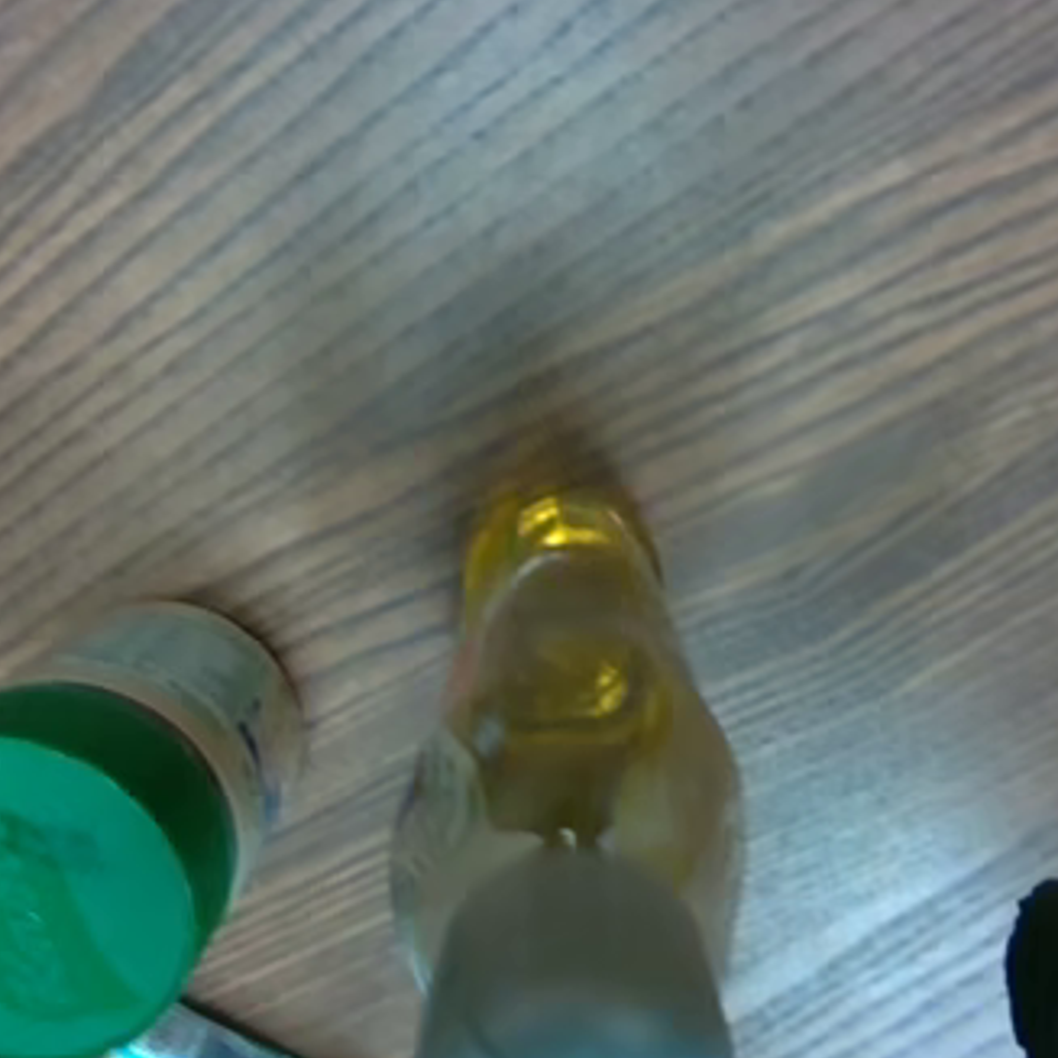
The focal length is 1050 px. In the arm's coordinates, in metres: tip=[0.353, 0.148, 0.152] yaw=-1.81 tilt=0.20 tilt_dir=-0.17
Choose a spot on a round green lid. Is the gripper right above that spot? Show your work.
Round green lid: pixel (53, 807)
Spot straight below the gripper: (509, 851)
Error right in the image ≈ -0.078 m
Error up in the image ≈ -0.028 m, after correcting for the viewing angle (in raw pixels, the point is above the landing spot)
Image right, in the arm's axes = (cos(yaw), sin(yaw)) = (cos(-1.81), sin(-1.81)) = (-0.237, -0.972)
Image up, in the arm's axes = (-sin(yaw), cos(yaw)) = (0.972, -0.237)
Move = error right × image right + error up × image up = -0.078 × (-0.237, -0.972) + (-0.028) × (0.972, -0.237) = (-0.009, 0.082) m
Goal = tip + move = (0.353, 0.148) + (-0.009, 0.082) = (0.344, 0.230) m
Distance to move = √((-0.009)² + 0.082²) = 0.082 m
Lined up (within 0.02 m)? 0.082 ≥ 0.02, so no
